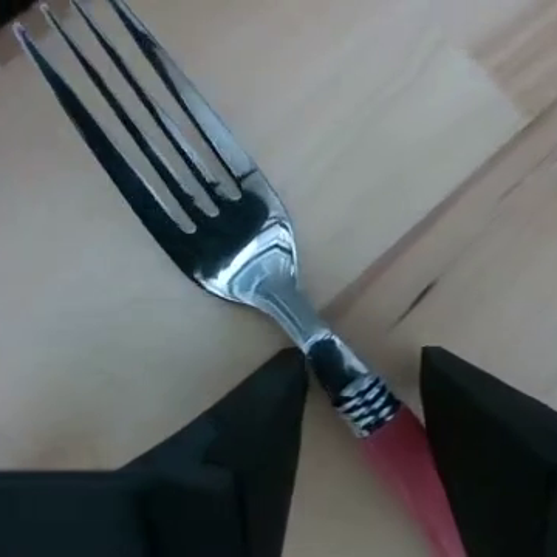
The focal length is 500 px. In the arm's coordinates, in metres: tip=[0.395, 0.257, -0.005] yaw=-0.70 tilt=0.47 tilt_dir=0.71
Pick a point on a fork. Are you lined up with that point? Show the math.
Fork: pixel (215, 217)
Going straight down, the gripper lands at: (356, 371)
Offset right in the image ≈ -0.029 m
Offset up in the image ≈ 0.032 m
Image right, in the arm's axes = (cos(yaw), sin(yaw)) = (cos(-0.70), sin(-0.70)) = (0.765, -0.644)
Image up, in the arm's axes = (-sin(yaw), cos(yaw)) = (0.644, 0.765)
Move = offset right × image right + offset up × image up = -0.029 × (0.765, -0.644) + 0.032 × (0.644, 0.765) = (-0.002, 0.043) m
Target = tip + move = (0.395, 0.257) + (-0.002, 0.043) = (0.393, 0.300) m
Length of the move = √((-0.002)² + 0.043²) = 0.043 m
Lined up (within 0.02 m)? 0.043 ≥ 0.02, so no
